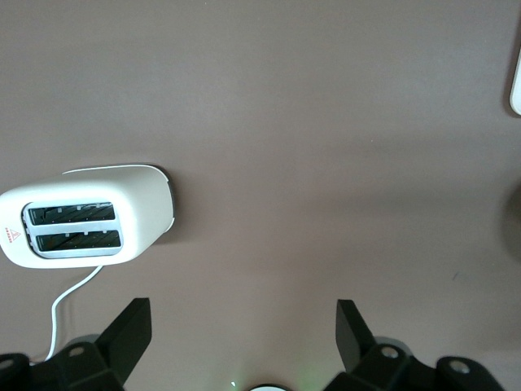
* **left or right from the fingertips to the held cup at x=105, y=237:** not in frame
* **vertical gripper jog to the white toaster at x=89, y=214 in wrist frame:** up 0.8 cm
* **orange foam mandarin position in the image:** not in frame
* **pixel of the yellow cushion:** not in frame
